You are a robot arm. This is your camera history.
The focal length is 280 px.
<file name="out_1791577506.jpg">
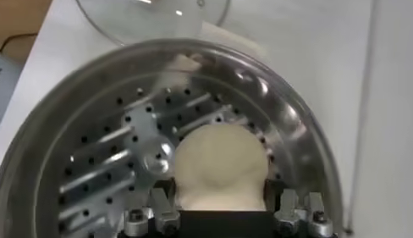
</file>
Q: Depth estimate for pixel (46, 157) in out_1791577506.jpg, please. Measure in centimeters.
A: Roughly 26.1 cm.
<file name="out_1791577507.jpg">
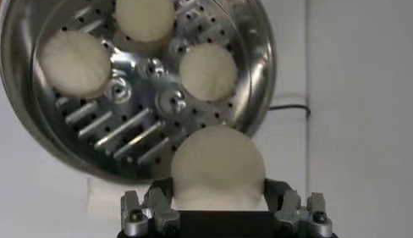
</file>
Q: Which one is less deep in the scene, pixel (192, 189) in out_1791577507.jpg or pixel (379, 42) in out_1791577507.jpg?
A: Pixel (192, 189) in out_1791577507.jpg.
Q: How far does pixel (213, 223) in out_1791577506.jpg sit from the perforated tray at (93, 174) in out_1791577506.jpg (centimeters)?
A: Roughly 17.8 cm.
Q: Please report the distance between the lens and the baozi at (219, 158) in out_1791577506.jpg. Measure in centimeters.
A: Roughly 23.1 cm.
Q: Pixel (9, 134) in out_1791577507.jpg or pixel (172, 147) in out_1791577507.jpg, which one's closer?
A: Pixel (172, 147) in out_1791577507.jpg.
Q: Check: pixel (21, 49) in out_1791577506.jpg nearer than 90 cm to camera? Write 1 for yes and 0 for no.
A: 0
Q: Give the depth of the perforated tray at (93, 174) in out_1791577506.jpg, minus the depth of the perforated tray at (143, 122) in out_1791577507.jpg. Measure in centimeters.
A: -8.6 cm.
